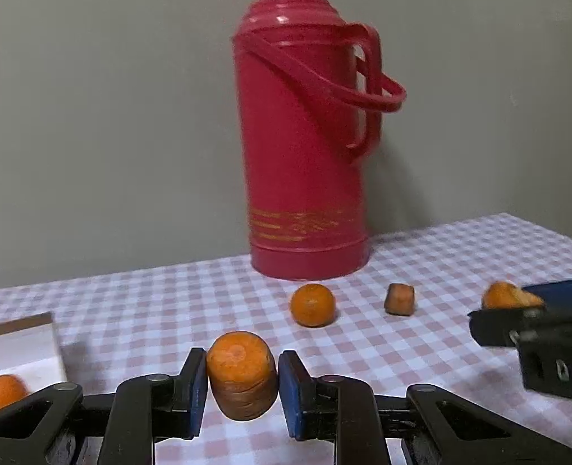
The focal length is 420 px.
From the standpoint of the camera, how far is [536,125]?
700 mm

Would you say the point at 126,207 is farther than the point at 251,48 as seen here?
Yes

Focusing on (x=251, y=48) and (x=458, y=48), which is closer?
(x=251, y=48)

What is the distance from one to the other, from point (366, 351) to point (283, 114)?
0.848 ft

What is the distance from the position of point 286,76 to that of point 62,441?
0.413 m

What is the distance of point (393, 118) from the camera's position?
0.628 m

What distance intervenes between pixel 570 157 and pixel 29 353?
3.233 ft

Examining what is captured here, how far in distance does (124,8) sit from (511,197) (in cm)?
73.3

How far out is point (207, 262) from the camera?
0.566 m

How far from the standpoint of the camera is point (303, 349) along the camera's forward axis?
34.7 centimetres

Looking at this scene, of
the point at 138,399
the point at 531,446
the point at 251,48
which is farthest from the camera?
the point at 251,48

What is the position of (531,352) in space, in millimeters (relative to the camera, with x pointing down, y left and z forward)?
(44, -95, 135)

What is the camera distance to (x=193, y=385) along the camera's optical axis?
0.361 feet

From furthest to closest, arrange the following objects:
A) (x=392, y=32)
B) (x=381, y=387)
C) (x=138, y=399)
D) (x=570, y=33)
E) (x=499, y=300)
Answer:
(x=570, y=33)
(x=392, y=32)
(x=381, y=387)
(x=499, y=300)
(x=138, y=399)

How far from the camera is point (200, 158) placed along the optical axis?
57.7 cm

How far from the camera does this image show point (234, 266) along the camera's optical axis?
0.549 metres

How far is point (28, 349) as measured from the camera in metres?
0.317

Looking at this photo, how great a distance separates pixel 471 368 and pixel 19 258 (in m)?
0.608

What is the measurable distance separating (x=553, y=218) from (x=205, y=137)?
71.8 cm

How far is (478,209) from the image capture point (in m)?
0.707

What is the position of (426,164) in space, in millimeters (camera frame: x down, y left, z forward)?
(-113, -233, 660)

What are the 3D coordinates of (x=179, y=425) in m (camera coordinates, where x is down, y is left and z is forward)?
(0.049, 0.026, 0.096)

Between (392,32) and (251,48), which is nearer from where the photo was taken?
(251,48)
